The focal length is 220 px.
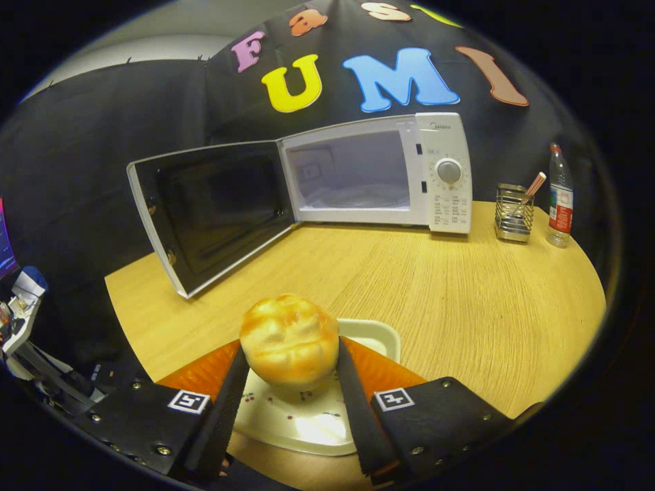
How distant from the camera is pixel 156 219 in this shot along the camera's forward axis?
9.01 inches

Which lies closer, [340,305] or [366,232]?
[340,305]

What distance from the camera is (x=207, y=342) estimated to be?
0.210m

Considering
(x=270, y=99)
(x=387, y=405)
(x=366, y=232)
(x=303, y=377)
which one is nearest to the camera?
(x=387, y=405)

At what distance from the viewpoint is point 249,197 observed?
1.301 ft

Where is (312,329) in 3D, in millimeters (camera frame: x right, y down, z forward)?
(-7, 53, 115)

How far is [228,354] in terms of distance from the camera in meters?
0.108

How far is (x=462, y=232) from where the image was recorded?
353 mm

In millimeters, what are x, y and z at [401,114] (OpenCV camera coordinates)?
(252, -470, 559)

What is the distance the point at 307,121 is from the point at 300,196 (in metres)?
0.462

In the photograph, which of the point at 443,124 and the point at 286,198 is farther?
the point at 286,198

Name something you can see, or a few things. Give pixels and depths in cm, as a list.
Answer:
- microwave (375, 170): 45.0 cm
- golden bread bun (289, 339): 10.9 cm
- white plate (375, 335): 18.4 cm

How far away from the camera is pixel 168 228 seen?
25.0 cm

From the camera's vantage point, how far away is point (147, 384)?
51 millimetres

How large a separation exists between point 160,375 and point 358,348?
0.218 metres

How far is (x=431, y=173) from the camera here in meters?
0.327

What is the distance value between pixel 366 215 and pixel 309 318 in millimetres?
376

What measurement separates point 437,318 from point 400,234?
242 mm
